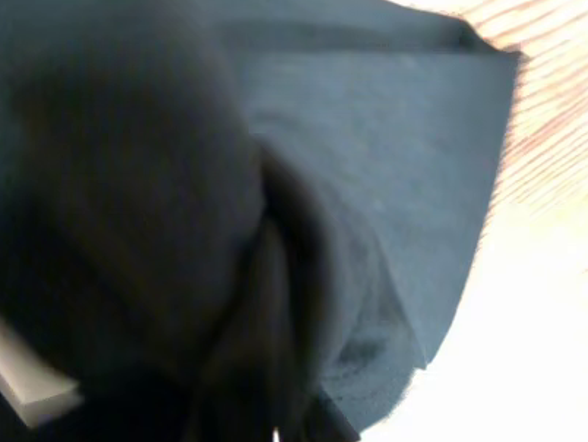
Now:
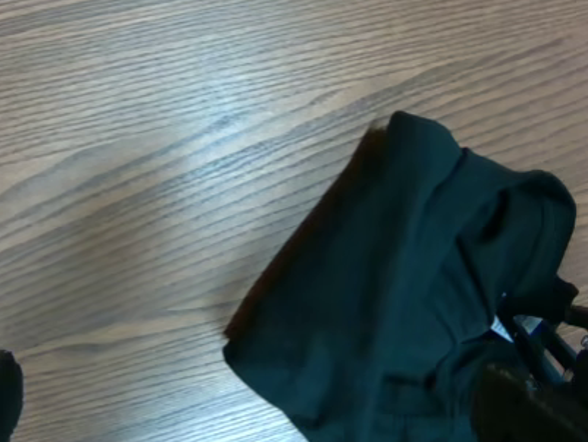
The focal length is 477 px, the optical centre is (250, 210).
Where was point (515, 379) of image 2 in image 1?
on the gripper
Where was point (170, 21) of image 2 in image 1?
out of view
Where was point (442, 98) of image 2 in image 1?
out of view
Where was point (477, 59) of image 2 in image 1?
out of view
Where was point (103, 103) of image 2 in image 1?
out of view
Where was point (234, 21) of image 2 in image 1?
out of view
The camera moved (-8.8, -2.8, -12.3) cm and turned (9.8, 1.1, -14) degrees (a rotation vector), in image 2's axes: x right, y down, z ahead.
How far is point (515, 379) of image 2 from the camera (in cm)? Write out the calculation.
In image 1: it moves with the camera, so can't triangulate
Estimated depth ≈ 8.2 cm
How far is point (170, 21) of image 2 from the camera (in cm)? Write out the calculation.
In image 1: out of view, so can't triangulate
Estimated depth ≈ 31.8 cm
